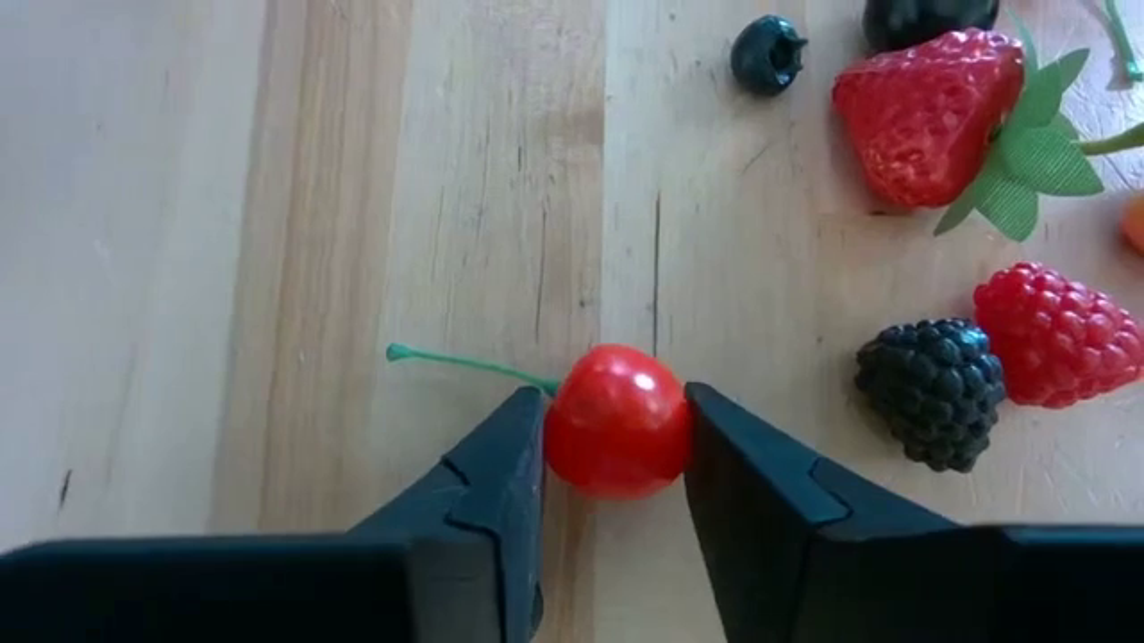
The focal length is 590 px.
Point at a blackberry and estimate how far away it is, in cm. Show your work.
Pixel: (930, 392)
Edges: (892, 325), (985, 447)
Size in the image = sqrt((985 - 892)**2 + (447 - 325)**2) = 153 px
Actual size ~ 2.5 cm
Depth = focal length * actual size / size in the image = 590 * 2.5 / 153 = 9.6 cm
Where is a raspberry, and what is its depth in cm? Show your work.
Pixel: (1059, 334)
Edges: (1031, 264), (1092, 397)
Size in the image = sqrt((1092 - 1031)**2 + (397 - 264)**2) = 146 px
Actual size ~ 2.5 cm
Depth = focal length * actual size / size in the image = 590 * 2.5 / 146 = 10.1 cm
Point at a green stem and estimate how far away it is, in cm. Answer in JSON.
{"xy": [469, 365], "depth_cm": 11.4}
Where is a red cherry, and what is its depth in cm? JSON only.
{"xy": [617, 420], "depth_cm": 9.5}
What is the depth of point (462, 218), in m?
0.120
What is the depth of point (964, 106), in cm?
10.0
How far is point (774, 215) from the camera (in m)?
0.122
